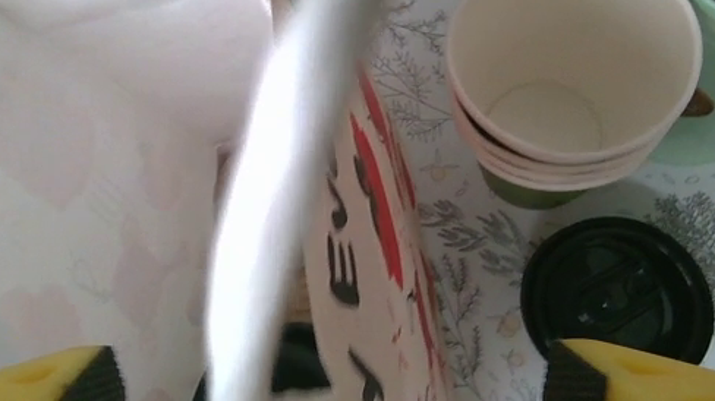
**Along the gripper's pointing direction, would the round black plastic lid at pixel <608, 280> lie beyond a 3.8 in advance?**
Yes

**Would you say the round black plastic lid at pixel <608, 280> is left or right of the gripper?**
Right

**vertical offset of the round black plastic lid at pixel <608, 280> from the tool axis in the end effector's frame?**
Down 4.7 in

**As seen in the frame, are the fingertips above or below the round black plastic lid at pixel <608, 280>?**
Below

